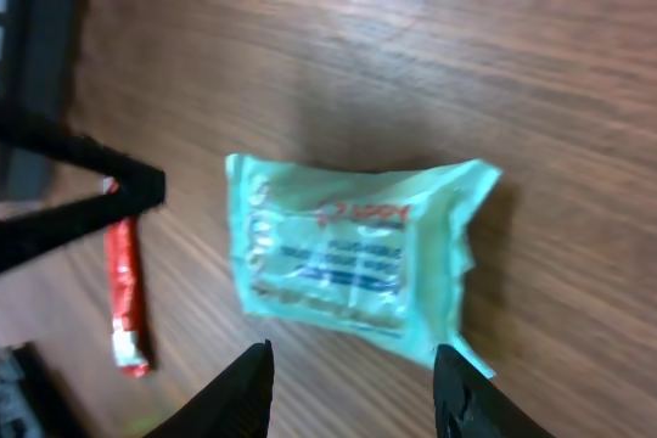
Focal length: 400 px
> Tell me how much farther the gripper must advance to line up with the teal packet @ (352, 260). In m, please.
about 0.060 m
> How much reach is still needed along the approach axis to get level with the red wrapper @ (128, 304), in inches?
about 5.8 in
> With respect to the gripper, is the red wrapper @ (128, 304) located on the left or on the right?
left
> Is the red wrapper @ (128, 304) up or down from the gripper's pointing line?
down
